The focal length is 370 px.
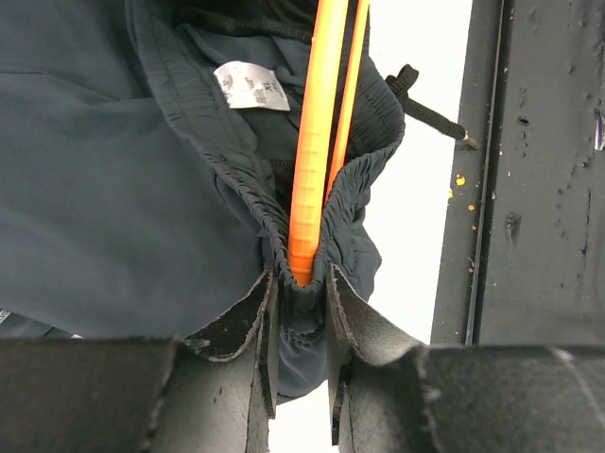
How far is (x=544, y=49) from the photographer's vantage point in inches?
10.09

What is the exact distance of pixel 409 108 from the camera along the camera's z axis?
0.258 metres

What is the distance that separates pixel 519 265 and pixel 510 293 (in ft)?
0.065

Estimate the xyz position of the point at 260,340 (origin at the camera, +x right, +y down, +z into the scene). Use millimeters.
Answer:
(-10, 23, 77)

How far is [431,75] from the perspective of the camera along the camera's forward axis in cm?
26.4

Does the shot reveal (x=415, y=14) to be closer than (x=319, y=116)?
No

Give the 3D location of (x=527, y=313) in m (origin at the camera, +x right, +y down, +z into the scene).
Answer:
(0.144, 0.056, 0.240)

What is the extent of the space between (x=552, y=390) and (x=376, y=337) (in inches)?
1.86

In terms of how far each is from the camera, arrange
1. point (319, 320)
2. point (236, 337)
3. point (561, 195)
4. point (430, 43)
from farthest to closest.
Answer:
point (430, 43)
point (561, 195)
point (319, 320)
point (236, 337)

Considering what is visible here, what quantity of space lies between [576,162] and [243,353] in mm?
270

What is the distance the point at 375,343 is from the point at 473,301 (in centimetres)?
20.3

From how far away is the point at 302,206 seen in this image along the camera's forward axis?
0.130m

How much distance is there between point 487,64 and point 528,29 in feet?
0.120

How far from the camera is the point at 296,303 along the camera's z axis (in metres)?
0.125

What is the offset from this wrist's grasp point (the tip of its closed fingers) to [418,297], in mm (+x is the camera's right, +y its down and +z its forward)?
(76, 29, 101)

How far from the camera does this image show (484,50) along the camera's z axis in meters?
0.264

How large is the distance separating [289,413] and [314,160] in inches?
7.61

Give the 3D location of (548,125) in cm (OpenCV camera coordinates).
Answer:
(16.5, -7.0, 25.0)

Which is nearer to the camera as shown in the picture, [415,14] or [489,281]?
[489,281]

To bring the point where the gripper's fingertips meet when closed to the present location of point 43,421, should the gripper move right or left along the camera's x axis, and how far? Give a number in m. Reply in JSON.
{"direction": "left", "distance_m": 0.020}

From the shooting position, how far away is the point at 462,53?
0.865 ft

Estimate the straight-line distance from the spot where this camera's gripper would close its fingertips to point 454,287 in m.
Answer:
0.144

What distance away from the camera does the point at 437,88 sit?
10.34 inches

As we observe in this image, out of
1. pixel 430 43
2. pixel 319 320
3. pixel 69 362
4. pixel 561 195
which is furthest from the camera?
pixel 430 43

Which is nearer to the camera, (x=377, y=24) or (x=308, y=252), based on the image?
(x=308, y=252)

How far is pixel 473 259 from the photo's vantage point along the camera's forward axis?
25.2cm

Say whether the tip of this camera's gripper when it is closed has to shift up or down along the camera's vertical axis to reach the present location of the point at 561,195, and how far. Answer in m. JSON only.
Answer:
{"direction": "up", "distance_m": 0.040}
